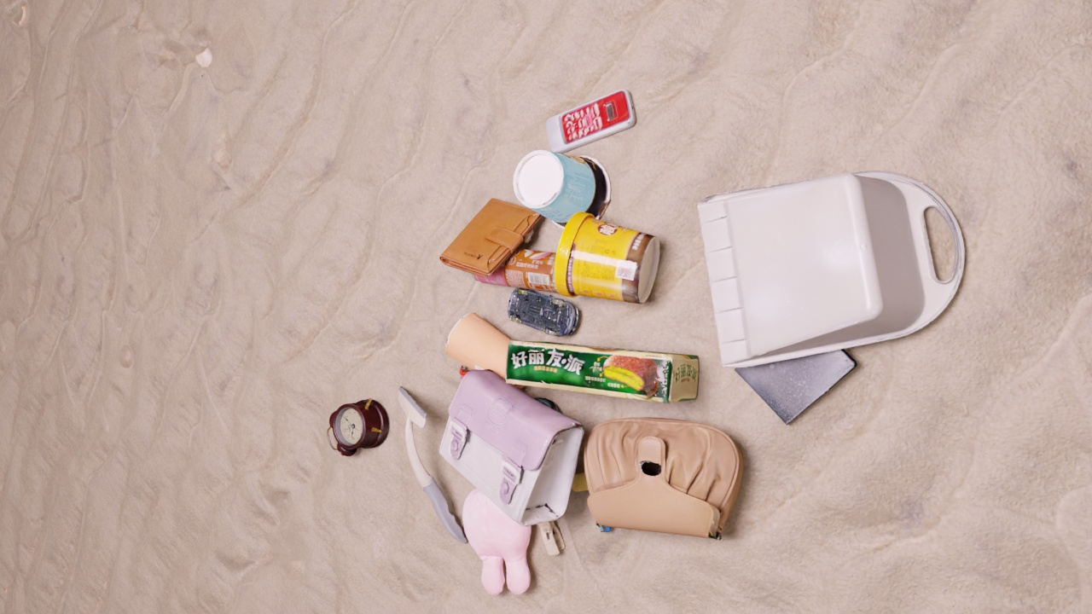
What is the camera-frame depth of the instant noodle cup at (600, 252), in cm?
105.9
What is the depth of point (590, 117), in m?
1.12
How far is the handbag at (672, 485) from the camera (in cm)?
100.8
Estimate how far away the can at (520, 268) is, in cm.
115.4
